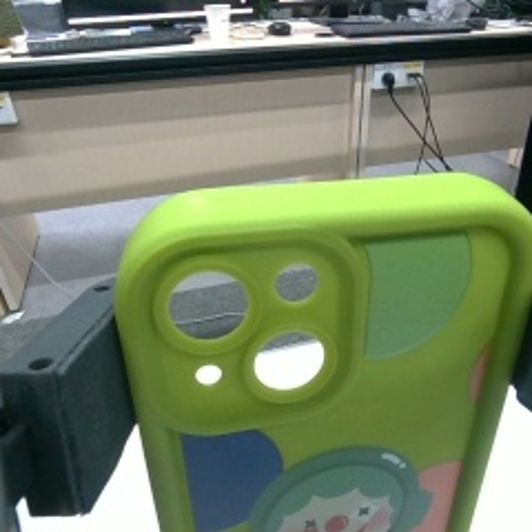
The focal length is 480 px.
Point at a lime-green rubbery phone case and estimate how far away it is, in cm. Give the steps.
Position in the image: (320, 433)
Edge pixels: (125, 352), (515, 352)
Size in pixels = 515 - 125 = 390 px
Actual size ~ 7.3 cm
Depth = focal length * actual size / size in pixels = 480 * 7.3 / 390 = 9.0 cm
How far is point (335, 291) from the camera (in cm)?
8.3
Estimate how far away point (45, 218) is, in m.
2.191
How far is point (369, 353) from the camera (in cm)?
8.9
